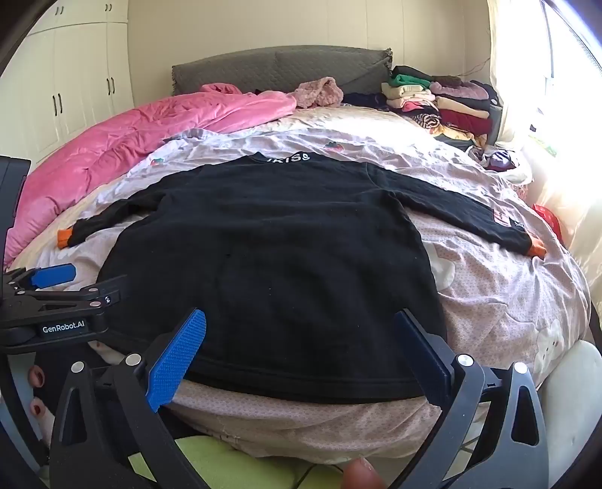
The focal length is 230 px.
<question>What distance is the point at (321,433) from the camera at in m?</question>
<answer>0.157</answer>
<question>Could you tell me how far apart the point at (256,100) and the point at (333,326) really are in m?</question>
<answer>1.197</answer>
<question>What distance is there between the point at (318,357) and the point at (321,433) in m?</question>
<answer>0.077</answer>
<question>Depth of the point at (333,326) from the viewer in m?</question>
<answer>0.200</answer>
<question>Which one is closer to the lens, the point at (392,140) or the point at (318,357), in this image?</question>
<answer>point at (318,357)</answer>
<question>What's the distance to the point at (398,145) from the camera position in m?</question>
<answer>0.641</answer>
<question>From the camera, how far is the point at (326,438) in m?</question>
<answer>0.155</answer>
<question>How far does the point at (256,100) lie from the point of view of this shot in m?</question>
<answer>1.020</answer>
